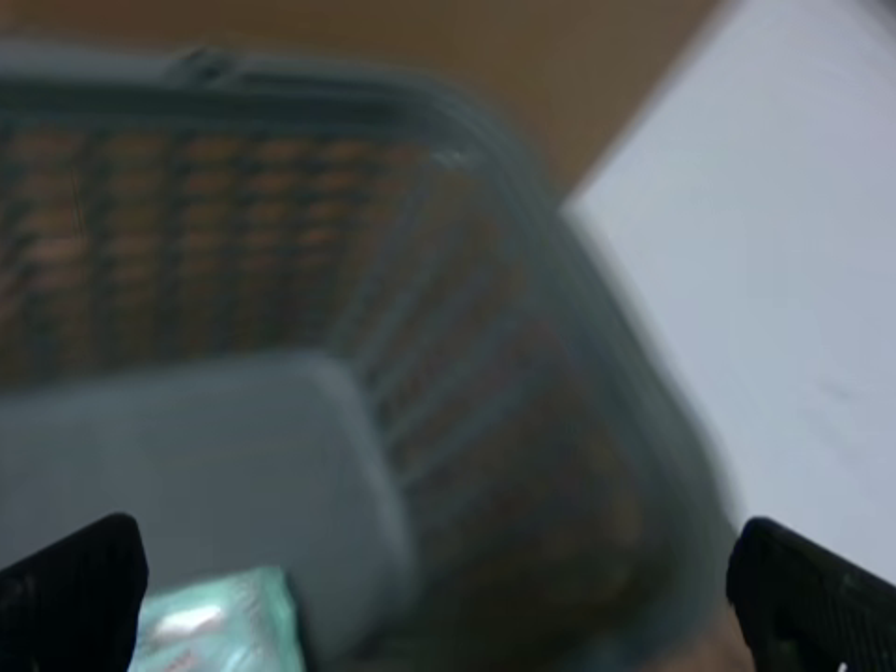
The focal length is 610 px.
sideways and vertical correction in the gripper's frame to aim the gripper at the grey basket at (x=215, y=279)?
Left 13.9 centimeters and down 6.5 centimeters.
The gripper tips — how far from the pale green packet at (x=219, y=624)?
30.2 centimeters.
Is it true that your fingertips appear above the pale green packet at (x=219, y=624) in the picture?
Yes.
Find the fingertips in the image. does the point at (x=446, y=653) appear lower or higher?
Lower.
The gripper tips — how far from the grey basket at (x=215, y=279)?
33.0 centimeters.
